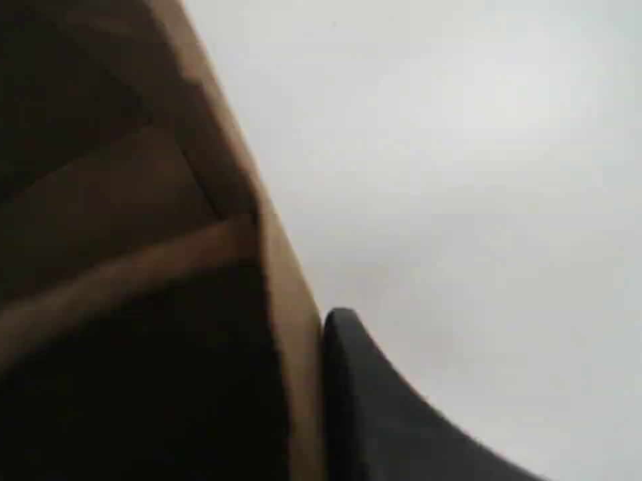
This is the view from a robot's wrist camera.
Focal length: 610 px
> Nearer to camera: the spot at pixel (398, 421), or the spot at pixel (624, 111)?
the spot at pixel (398, 421)
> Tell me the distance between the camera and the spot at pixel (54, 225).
268 mm
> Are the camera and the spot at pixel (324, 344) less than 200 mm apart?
yep
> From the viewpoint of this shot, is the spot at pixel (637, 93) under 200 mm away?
nope
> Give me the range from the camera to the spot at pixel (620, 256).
312 mm
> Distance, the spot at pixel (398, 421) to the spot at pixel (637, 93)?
315 mm
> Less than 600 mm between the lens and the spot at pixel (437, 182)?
yep
